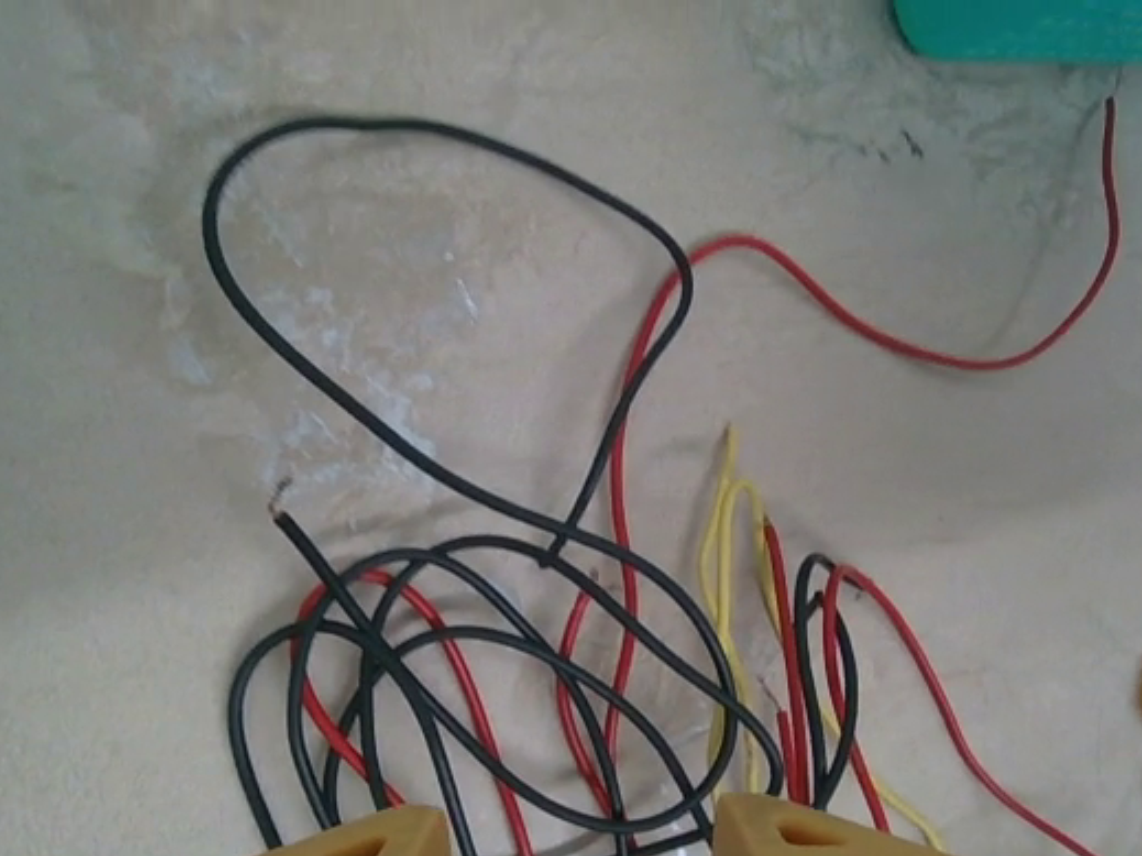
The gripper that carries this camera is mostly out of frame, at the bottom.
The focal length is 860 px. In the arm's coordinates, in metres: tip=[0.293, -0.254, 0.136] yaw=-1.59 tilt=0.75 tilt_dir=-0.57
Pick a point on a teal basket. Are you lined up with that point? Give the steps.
Teal basket: at (975, 31)
Spot straight below the gripper: (352, 744)
Offset right in the picture ≈ 0.187 m
Offset up in the picture ≈ 0.227 m
Picture right, in the arm's axes = (cos(yaw), sin(yaw)) = (cos(-1.59), sin(-1.59)) = (-0.019, -1.000)
Picture up, in the arm's axes = (-sin(yaw), cos(yaw)) = (1.000, -0.019)
Move = offset right · picture right + offset up · picture up = 0.187 · (-0.019, -1.000) + 0.227 · (1.000, -0.019) = (0.223, -0.191) m
Target = tip + move = (0.293, -0.254) + (0.223, -0.191) = (0.516, -0.445) m
Distance to move = √(0.223² + (-0.191)²) = 0.294 m
Lined up (within 0.02 m)? 0.294 ≥ 0.02, so no
